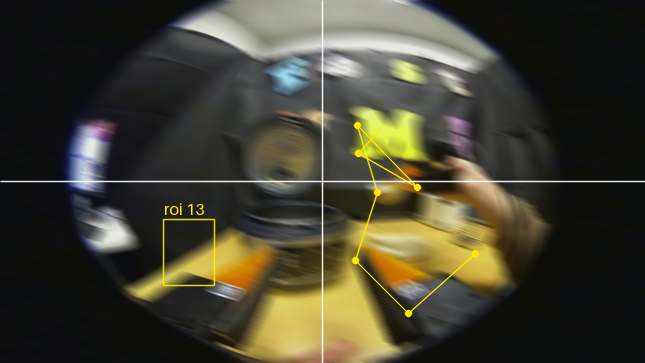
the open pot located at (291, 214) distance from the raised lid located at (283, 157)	16 cm
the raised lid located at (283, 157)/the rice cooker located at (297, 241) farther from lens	the raised lid
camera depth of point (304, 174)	42 cm
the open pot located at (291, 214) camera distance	37 cm
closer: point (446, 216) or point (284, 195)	point (284, 195)
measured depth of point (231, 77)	68 cm
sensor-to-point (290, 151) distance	38 cm
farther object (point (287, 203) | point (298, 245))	point (287, 203)
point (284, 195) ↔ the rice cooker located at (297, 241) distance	22 cm
